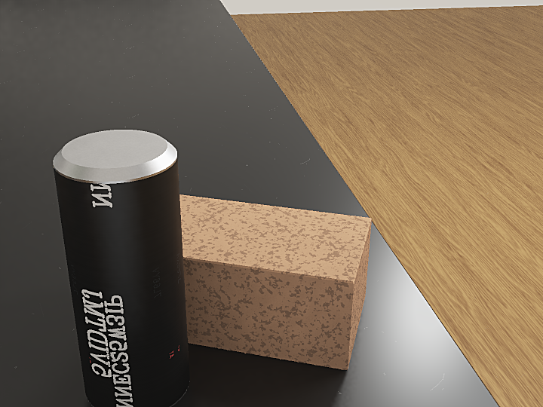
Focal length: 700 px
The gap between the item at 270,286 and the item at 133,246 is 0.014 metres.
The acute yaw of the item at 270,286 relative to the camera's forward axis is 76°.
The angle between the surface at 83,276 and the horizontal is 90°.
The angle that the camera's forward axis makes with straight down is 64°.
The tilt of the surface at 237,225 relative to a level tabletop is 0°.
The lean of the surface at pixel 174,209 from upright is 0°.
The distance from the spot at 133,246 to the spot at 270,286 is 0.093 metres.
